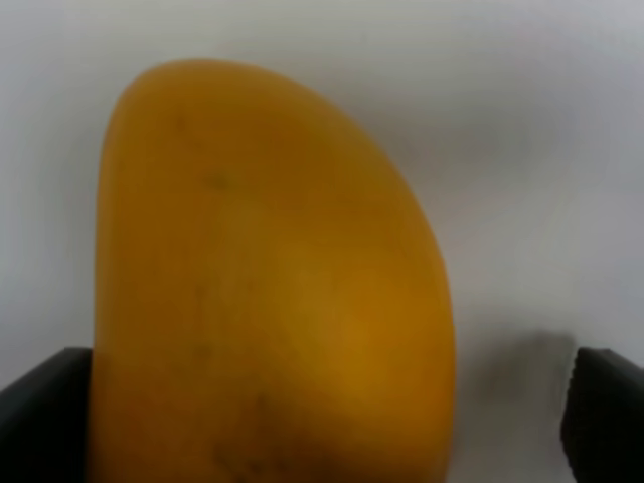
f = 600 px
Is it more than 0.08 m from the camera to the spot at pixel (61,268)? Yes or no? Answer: yes
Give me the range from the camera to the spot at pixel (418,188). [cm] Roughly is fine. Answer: 12 cm
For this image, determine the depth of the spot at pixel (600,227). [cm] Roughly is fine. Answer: 12 cm
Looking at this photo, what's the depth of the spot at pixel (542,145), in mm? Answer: 116 mm
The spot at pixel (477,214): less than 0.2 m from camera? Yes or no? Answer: yes
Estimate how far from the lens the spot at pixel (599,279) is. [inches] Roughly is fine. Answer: 5 in
